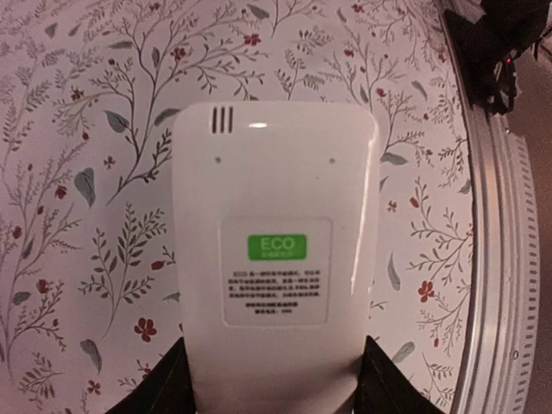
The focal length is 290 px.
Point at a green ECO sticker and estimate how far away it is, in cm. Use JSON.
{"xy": [267, 247], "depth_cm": 7.3}
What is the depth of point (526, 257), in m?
0.25
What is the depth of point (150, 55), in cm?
24.6
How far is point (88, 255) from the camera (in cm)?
19.0
